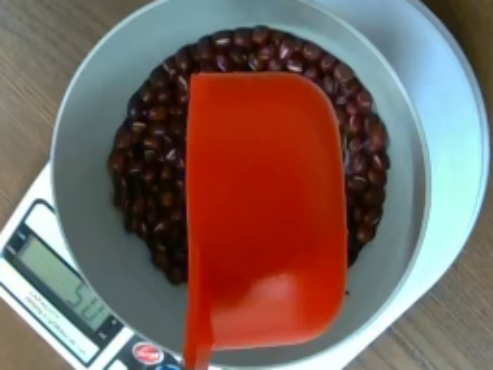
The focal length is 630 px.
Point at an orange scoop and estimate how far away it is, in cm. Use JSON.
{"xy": [262, 176], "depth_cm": 10.8}
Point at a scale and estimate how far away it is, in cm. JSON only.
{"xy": [37, 282], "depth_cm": 30.1}
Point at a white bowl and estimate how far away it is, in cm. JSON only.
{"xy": [203, 10], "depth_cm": 19.7}
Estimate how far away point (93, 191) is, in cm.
22.5
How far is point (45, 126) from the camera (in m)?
0.303
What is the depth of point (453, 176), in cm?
21.9
